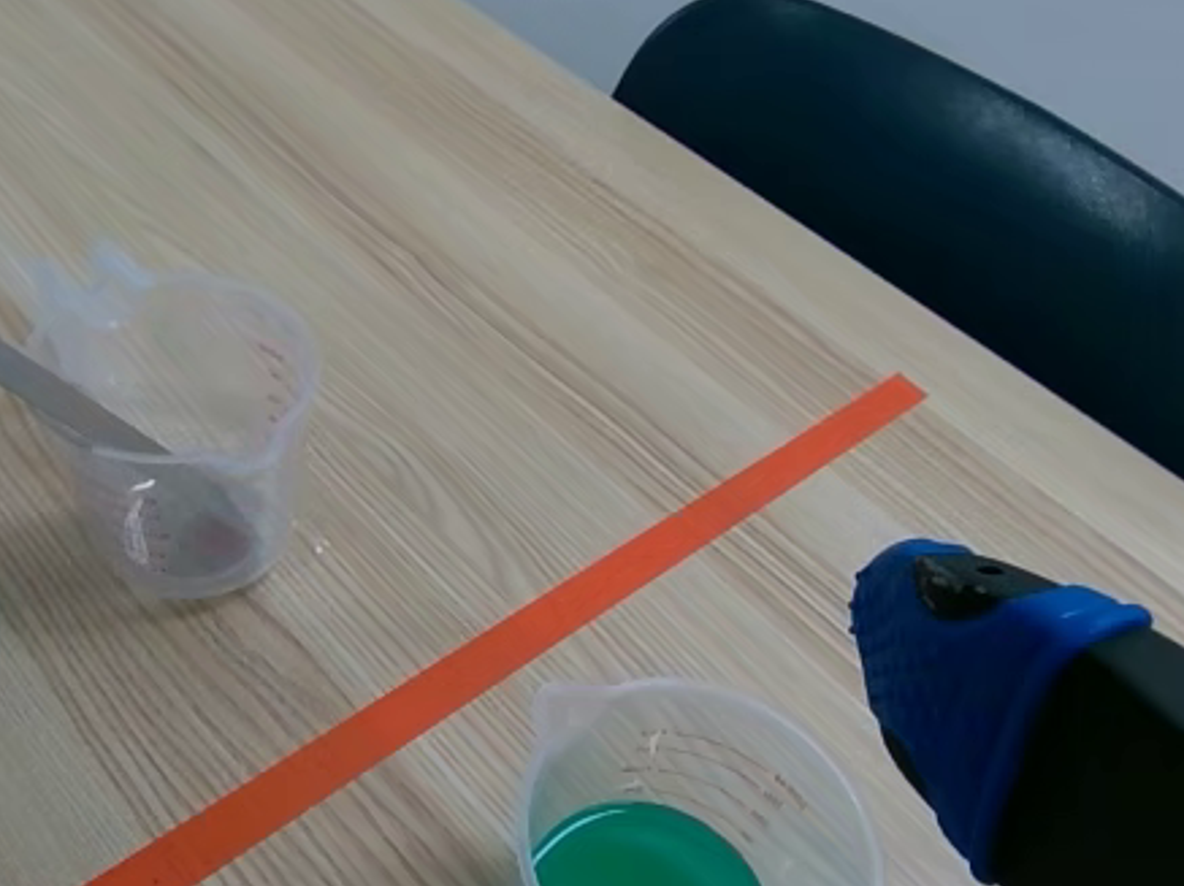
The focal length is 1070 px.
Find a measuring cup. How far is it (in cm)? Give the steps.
Location: (193, 353)
Edge pixels: (131, 582), (183, 272)
Span in the image = √((183 - 131)² + (582 - 272)²) = 314 px
True span ≈ 11.0 cm
Distance = focal length · true span / span in the image = 1070 · 11.0 / 314 = 37.5 cm
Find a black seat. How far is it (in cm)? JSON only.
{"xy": [976, 201], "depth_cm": 59.2}
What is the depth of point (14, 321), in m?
0.467
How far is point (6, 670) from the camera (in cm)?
35.9
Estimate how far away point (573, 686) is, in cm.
38.8
